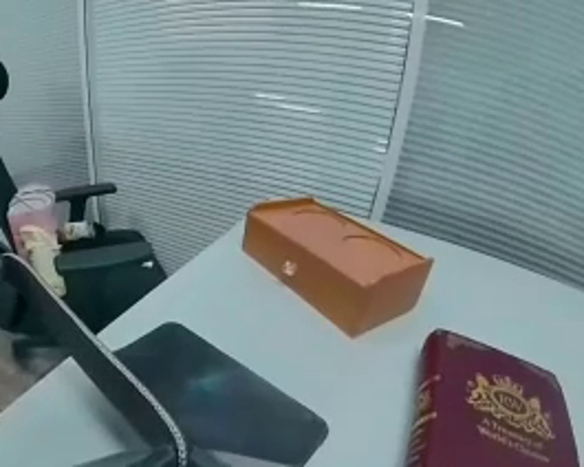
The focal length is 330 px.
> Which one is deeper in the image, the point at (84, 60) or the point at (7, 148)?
The point at (7, 148)
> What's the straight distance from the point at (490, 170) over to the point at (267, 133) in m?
0.619m
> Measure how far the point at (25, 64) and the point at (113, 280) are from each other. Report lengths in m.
1.172m
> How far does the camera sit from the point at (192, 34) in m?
0.944m
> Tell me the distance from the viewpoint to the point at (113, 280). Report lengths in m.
0.868m
